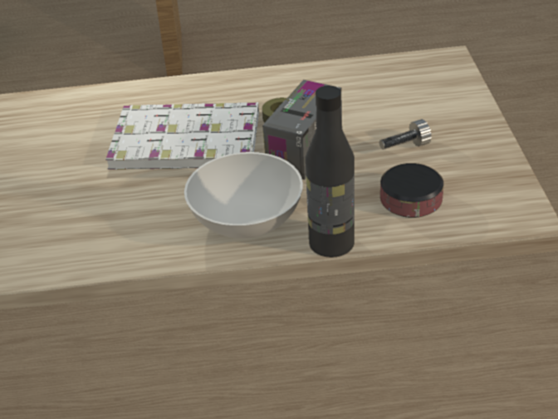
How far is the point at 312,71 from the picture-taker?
1.525 meters

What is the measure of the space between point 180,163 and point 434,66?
0.479 metres

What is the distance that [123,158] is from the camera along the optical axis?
132.9 centimetres

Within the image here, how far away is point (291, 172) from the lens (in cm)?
123.0

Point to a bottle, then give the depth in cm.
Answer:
(330, 179), 108.3 cm

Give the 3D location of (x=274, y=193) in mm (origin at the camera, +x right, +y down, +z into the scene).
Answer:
(-6, -23, 1251)

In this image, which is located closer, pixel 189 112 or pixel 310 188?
pixel 310 188

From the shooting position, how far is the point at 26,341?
7.047 ft

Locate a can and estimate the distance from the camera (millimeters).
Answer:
[411, 189], 1206 millimeters

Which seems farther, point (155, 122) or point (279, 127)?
point (155, 122)

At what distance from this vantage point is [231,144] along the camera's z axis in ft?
4.402

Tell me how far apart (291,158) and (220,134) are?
14.2 centimetres

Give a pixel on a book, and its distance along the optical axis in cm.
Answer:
(181, 135), 136.8 cm

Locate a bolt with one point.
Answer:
[413, 134]

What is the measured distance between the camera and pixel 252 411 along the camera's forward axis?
6.409 ft

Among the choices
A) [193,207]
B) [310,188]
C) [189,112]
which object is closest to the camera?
[310,188]

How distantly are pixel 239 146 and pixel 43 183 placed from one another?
0.972ft

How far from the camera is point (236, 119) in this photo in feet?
4.570

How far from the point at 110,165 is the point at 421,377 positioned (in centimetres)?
97.8

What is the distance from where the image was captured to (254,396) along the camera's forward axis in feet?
6.513

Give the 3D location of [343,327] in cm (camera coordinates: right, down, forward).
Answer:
(15.2, 27.8, 213.2)
